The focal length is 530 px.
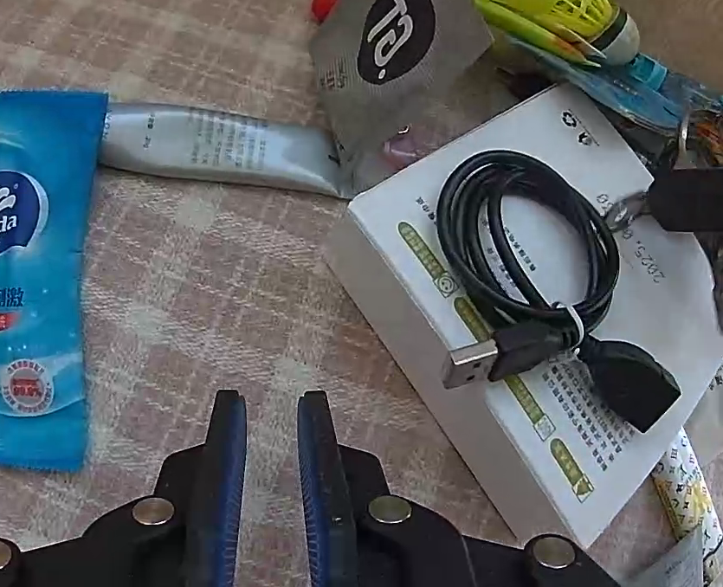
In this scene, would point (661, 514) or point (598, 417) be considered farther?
point (661, 514)

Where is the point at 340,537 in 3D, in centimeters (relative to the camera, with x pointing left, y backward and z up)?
(0.2, -7.5, -3.7)

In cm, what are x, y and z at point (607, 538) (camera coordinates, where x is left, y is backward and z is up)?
(-9.5, -16.9, -9.1)

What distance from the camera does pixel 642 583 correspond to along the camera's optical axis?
0.161m

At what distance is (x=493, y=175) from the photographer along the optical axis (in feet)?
0.496

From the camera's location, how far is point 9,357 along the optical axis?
0.126 meters

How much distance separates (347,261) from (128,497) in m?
0.094

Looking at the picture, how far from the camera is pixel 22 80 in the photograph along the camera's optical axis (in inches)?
6.38

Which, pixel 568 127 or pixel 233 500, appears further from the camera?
pixel 568 127

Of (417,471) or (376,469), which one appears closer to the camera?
(376,469)

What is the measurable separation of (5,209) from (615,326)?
0.188m

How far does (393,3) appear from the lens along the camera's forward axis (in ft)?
0.523

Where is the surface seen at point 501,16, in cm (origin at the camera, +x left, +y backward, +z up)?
(-5.9, -18.5, 10.7)

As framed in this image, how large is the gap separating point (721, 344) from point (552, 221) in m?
0.083

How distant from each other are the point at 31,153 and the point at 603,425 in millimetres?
189

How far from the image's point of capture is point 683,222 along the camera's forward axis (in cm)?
14.4

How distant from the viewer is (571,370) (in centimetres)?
14.4

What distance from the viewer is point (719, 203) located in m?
0.124

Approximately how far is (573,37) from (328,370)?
162 millimetres

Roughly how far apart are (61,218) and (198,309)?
0.051m

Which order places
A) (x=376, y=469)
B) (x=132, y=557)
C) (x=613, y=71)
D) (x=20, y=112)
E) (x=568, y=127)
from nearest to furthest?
(x=132, y=557)
(x=376, y=469)
(x=20, y=112)
(x=568, y=127)
(x=613, y=71)

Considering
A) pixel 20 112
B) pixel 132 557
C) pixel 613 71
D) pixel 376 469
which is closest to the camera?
pixel 132 557

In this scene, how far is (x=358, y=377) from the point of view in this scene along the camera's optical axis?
16.3 centimetres
